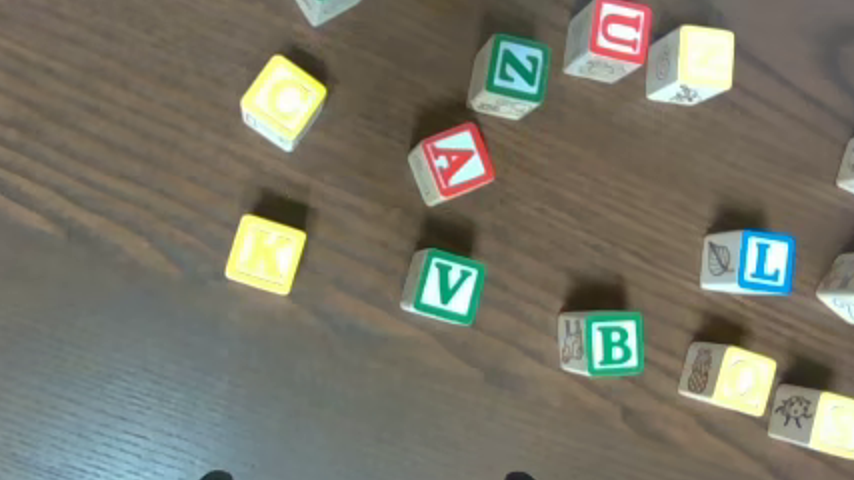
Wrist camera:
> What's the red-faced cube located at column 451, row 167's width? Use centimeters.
Just about 3.7 cm.
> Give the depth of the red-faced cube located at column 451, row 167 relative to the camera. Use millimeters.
About 307 mm.
